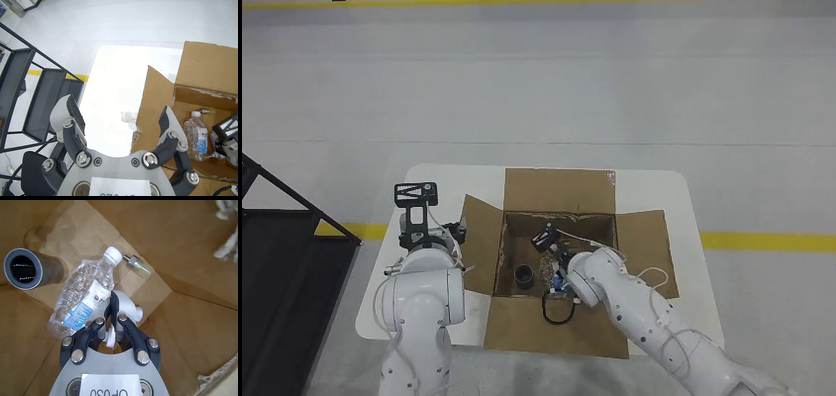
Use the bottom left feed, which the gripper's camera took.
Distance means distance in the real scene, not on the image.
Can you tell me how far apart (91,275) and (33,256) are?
74mm

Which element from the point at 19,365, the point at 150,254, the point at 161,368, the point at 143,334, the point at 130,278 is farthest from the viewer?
the point at 130,278

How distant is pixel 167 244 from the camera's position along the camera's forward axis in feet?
0.343

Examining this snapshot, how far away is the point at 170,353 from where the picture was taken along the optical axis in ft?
0.434

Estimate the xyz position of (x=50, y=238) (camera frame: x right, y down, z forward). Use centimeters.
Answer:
(-11.1, -10.9, 15.8)

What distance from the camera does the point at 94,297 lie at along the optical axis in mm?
146

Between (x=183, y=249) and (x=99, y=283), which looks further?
(x=99, y=283)

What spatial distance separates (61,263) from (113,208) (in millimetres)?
129

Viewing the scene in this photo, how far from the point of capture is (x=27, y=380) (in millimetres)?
91

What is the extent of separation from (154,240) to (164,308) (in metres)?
0.144

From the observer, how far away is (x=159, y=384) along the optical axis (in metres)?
0.047

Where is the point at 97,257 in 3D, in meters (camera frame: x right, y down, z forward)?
(-0.028, -0.079, 0.176)

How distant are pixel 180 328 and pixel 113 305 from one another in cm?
12.8

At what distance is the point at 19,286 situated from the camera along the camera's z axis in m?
0.113

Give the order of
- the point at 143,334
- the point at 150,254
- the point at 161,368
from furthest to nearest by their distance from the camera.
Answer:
the point at 150,254 > the point at 161,368 > the point at 143,334

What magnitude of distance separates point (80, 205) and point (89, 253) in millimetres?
85

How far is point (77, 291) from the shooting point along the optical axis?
14.5cm

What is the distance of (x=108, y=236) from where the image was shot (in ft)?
0.549

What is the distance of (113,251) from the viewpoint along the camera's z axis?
0.473ft

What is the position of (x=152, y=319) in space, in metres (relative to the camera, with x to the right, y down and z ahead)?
(0.095, 0.052, 0.203)

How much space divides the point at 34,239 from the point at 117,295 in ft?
0.608

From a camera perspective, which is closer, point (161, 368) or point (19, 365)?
point (19, 365)

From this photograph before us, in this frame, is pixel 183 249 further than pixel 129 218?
No
